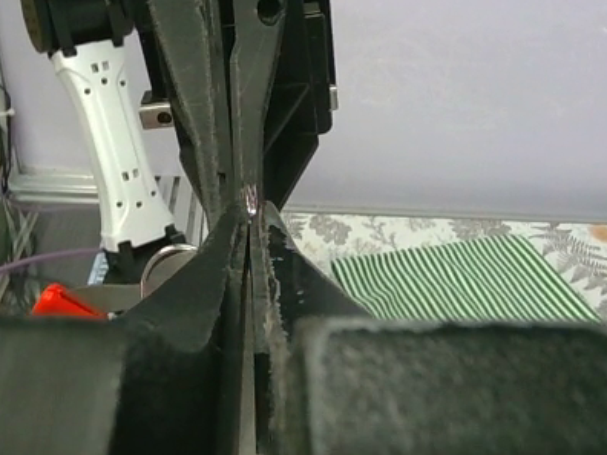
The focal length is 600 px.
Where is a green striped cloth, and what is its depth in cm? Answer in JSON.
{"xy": [492, 278], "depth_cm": 75.9}
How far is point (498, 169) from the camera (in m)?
0.918
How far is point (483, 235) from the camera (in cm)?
84.8
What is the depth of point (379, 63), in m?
0.825
